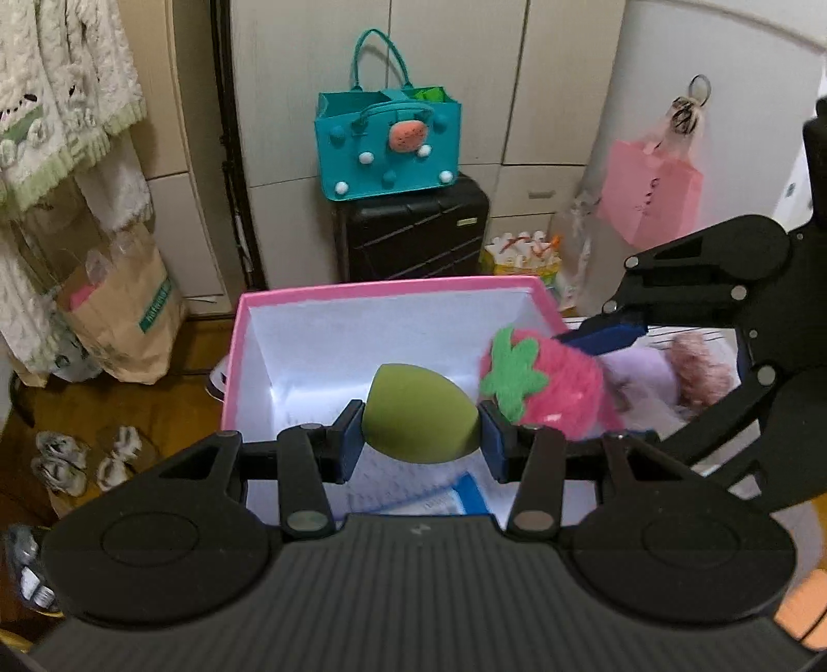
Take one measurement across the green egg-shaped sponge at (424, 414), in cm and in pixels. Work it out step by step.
True span ≈ 3.7 cm
Endpoints: (412, 463), (436, 373)
Span in the image = sqrt((436 - 412)^2 + (463 - 373)^2) = 93 px
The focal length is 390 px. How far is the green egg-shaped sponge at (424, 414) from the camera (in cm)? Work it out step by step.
Distance from the camera = focal length * true span / span in the image = 390 * 3.7 / 93 = 15.5 cm
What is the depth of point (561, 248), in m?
1.248
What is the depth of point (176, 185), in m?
0.870
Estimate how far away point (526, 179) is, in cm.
111.5
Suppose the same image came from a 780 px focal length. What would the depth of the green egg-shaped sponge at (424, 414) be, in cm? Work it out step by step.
Distance from the camera = focal length * true span / span in the image = 780 * 3.7 / 93 = 31.0 cm
